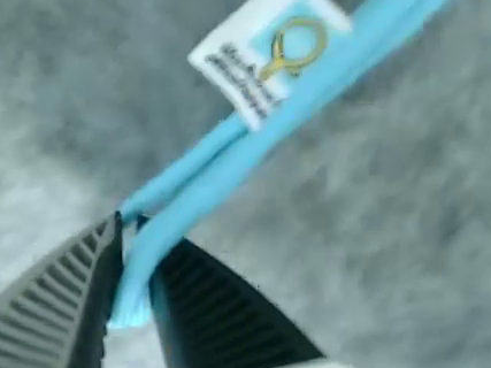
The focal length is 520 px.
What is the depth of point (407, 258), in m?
0.150
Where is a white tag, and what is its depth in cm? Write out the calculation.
Location: (284, 27)
Edge pixels: (237, 10), (299, 72)
Size in pixels = √((299 − 237)² + (72 − 10)²) = 88 px
Real size ≈ 1.9 cm
Depth = focal length × real size / size in pixels = 520 × 1.9 / 88 = 11.2 cm
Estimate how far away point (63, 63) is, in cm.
11.3
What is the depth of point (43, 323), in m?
0.089
